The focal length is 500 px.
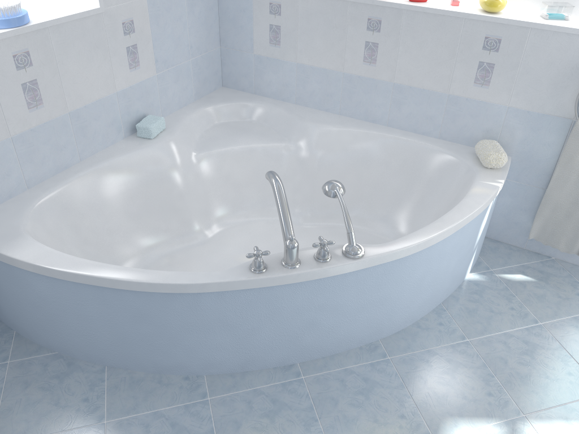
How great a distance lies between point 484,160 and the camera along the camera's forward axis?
2.08 meters

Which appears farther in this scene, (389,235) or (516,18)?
(389,235)

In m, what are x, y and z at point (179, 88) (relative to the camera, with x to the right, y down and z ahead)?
(-0.54, -0.64, 2.48)

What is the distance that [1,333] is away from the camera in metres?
1.90

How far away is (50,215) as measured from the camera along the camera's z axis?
73.7 inches

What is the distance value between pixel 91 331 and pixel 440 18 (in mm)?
1804

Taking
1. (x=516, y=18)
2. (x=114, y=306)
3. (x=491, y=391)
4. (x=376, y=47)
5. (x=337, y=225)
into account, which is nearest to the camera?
(x=114, y=306)

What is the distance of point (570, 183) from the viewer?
208 centimetres

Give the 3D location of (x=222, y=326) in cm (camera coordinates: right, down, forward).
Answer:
(-22, 36, 163)

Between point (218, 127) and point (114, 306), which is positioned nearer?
point (114, 306)

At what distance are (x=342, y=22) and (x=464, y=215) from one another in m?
1.07

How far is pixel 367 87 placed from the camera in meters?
2.38

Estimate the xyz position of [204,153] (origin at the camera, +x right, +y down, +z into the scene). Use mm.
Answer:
(-397, -296, 2354)

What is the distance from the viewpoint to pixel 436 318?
79.3 inches

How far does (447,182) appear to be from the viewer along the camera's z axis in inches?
88.1

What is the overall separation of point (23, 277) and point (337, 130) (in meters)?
1.48

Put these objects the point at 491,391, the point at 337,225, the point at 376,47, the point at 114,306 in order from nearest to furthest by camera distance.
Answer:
the point at 114,306, the point at 491,391, the point at 376,47, the point at 337,225

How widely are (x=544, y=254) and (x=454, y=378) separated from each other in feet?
3.08

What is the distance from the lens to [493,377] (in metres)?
1.79

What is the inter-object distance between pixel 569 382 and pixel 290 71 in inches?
71.6

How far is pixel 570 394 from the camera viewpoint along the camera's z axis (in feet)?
5.70

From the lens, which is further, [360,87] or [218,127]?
[218,127]

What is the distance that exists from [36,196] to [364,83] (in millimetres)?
1500
